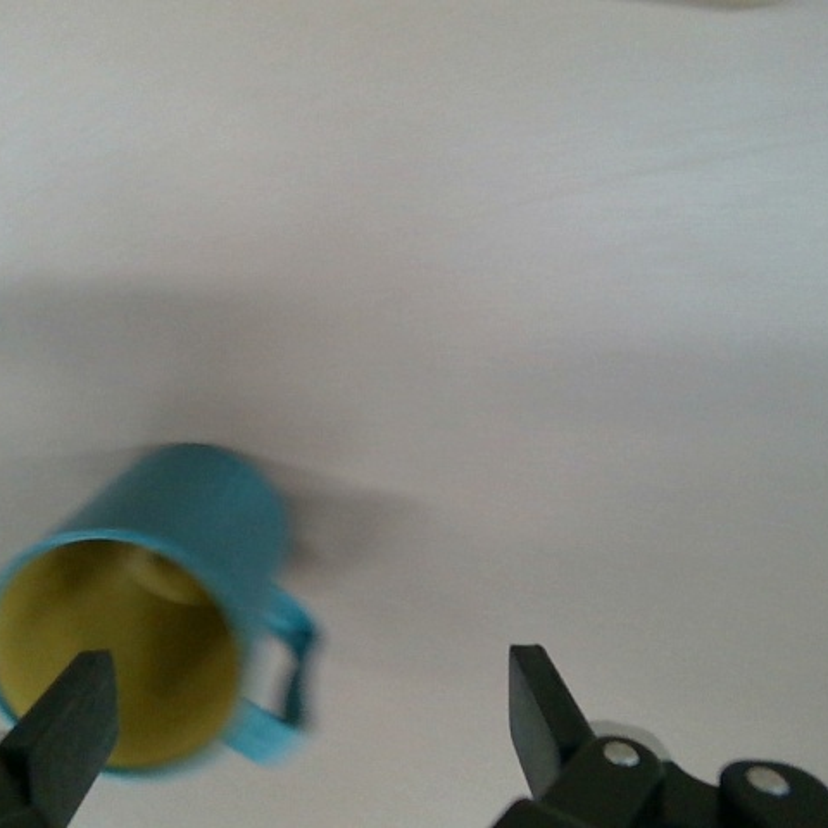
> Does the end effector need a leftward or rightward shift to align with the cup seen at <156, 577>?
left
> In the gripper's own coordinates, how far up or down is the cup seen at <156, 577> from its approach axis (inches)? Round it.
1 inch down
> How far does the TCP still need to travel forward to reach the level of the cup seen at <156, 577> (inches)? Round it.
around 5 inches
